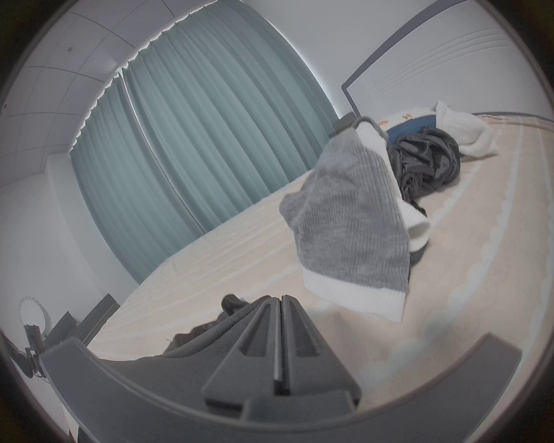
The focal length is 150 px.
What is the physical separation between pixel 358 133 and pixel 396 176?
0.219 ft

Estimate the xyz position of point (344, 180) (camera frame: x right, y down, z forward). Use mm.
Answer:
(61, -36, 124)

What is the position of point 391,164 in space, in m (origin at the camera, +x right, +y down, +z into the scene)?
(0.131, -0.065, 0.138)

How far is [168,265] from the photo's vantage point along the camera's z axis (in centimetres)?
82.3

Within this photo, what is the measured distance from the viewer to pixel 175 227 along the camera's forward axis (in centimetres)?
144.1

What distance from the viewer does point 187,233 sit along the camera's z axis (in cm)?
146.9

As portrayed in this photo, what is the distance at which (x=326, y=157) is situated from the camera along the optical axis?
0.565 feet

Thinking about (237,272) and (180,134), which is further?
(180,134)

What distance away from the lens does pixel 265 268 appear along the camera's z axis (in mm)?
243

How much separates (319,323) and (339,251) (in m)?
0.067

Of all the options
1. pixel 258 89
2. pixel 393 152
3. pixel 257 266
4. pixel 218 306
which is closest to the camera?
pixel 393 152

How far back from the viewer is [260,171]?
131.3cm

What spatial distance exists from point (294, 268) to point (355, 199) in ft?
0.421

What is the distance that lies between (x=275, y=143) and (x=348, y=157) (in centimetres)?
129.2

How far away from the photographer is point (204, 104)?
3.520 ft

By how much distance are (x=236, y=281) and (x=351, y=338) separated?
0.691 ft

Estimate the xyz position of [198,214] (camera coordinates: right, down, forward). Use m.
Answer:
(-0.792, -0.070, 1.414)

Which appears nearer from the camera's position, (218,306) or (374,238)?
(374,238)

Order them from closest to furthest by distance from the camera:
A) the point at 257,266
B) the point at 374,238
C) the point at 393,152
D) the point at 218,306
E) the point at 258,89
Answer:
the point at 374,238
the point at 393,152
the point at 218,306
the point at 257,266
the point at 258,89

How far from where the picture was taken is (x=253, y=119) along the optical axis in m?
1.159

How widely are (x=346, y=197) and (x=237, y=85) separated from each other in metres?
1.572

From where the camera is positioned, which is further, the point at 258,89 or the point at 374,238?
the point at 258,89

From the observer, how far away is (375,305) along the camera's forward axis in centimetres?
9.2
